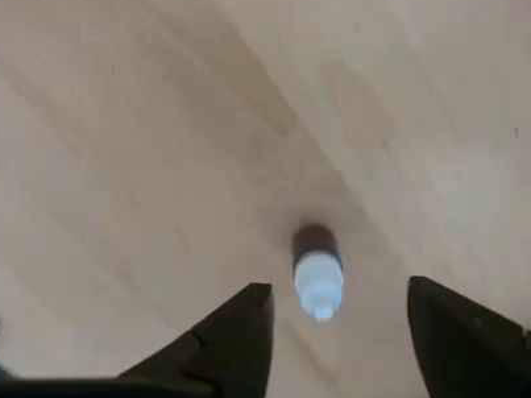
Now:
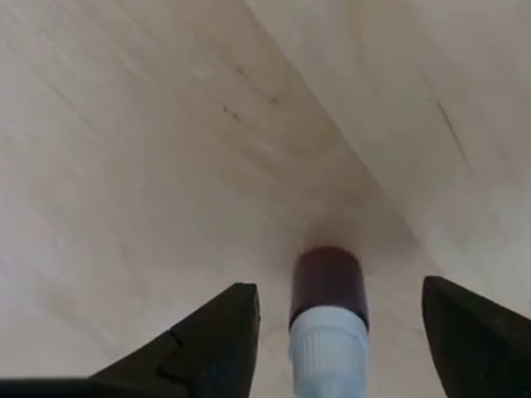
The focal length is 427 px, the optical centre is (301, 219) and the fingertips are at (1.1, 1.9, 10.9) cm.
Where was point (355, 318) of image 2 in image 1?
[334, 264]
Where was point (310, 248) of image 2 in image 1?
[302, 226]
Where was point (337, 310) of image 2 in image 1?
[322, 262]
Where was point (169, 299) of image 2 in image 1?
[208, 268]
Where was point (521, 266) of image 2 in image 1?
[440, 240]
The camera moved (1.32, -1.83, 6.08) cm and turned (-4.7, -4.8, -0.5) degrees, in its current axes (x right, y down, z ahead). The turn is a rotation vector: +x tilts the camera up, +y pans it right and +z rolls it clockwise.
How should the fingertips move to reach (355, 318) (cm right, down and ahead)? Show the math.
Same point in image 1: (334, 264)
Lens distortion: small
With the camera's turn undone = (334, 264) rotated by (4.7, 4.8, 0.5) degrees = (370, 230)
Parallax in y = 230 − 318 = -88 px
Pixels from centre = 230 − 219 = 11 px
Depth = (focal length × move down − pixels from centre × move ahead) ÷ parallax = (427 × (-1.83) − 11 × 6.08) ÷ (-88) = (-781.41 − 66.88) ÷ (-88) = -848.29 ÷ (-88) = 9.6 cm
Right of the camera = (x − centre x) × depth ÷ focal length = (355 − 301) × 9.6 ÷ 427 = 1.2 cm
Down from the camera = (y − centre y) × depth ÷ focal length = (318 − 219) × 9.6 ÷ 427 = 2.2 cm
Offset = (right, down, depth) − fingertips = (1.2, 2.2, 9.6) − (1.1, 1.9, 10.9) = (0.1, 0.3, -1.3) cm
Between the fingers? yes
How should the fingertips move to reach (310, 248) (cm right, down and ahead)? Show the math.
Same point in image 1: (302, 226)
Lens distortion: small
With the camera's turn undone = (302, 226) rotated by (4.7, 4.8, 0.5) degrees = (338, 191)
Parallax in y = 191 − 248 = -57 px
Pixels from centre = 191 − 219 = -28 px
Depth = (focal length × move down − pixels from centre × move ahead) ÷ parallax = (427 × (-1.83) − (-28) × 6.08) ÷ (-57) = (-781.41 − (-170.24)) ÷ (-57) = -611.17 ÷ (-57) = 10.7 cm
Right of the camera = (x − centre x) × depth ÷ focal length = (310 − 301) × 10.7 ÷ 427 = 0.2 cm
Down from the camera = (y − centre y) × depth ÷ focal length = (248 − 219) × 10.7 ÷ 427 = 0.7 cm
Offset = (right, down, depth) − fingertips = (0.2, 0.7, 10.7) − (1.1, 1.9, 10.9) = (-0.9, -1.2, -0.2) cm
Between the fingers? maybe
